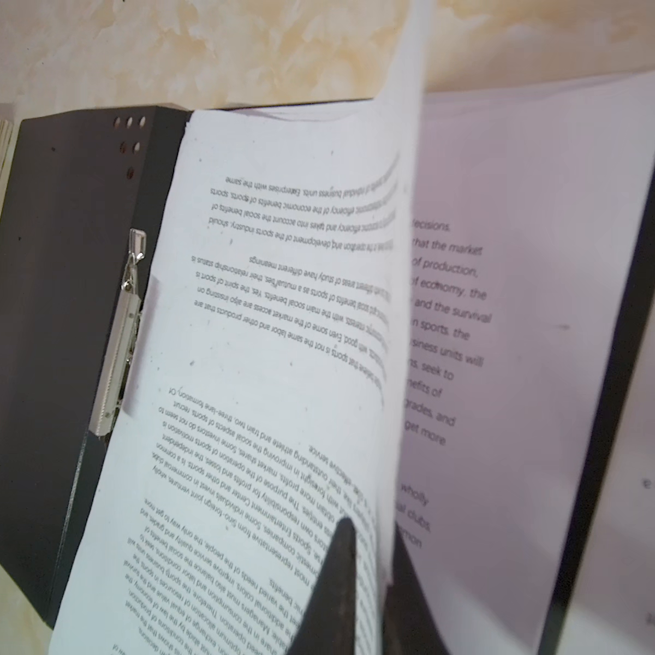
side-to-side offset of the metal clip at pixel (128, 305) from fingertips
left: 0.113 meters
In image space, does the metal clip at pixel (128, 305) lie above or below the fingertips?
above
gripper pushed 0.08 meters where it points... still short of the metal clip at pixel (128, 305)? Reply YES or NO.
YES
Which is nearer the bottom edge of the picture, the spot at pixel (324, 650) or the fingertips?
the spot at pixel (324, 650)
